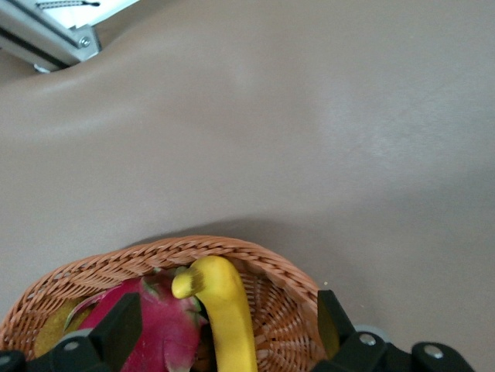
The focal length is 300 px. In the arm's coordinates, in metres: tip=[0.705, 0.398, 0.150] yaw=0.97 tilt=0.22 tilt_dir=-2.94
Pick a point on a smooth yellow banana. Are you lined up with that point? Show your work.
Smooth yellow banana: at (212, 279)
Spot straight below the gripper: (251, 263)
Gap right in the picture: about -0.026 m
Gap up in the picture: about -0.008 m
Picture right, in the arm's axes = (cos(yaw), sin(yaw)) = (cos(0.97), sin(0.97)) = (0.565, 0.825)
Picture up, in the arm's axes = (-sin(yaw), cos(yaw)) = (-0.825, 0.565)
Move = gap right * picture right + gap up * picture up = -0.026 * (0.565, 0.825) + (-0.008) * (-0.825, 0.565) = (-0.008, -0.026) m
Target = tip + move = (0.705, 0.398) + (-0.008, -0.026) = (0.697, 0.372) m
Length of the move = sqrt((-0.008)^2 + (-0.026)^2) = 0.027 m
Lined up (within 0.02 m)? 0.027 >= 0.02, so no
